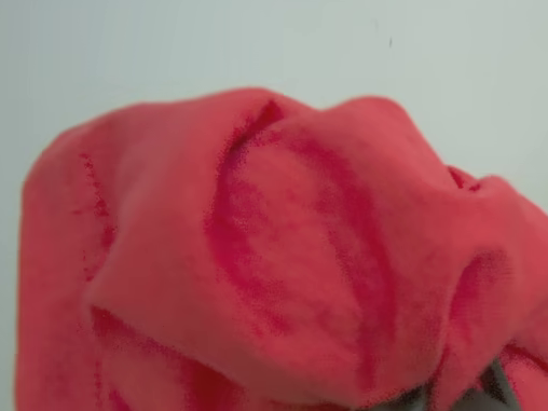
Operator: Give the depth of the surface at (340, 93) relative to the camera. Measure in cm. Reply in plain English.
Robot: About 69.4 cm.
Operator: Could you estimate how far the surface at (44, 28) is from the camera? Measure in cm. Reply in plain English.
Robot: I'd estimate 56.6 cm.
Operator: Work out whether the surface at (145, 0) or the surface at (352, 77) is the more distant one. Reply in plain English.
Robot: Farther: the surface at (352, 77)
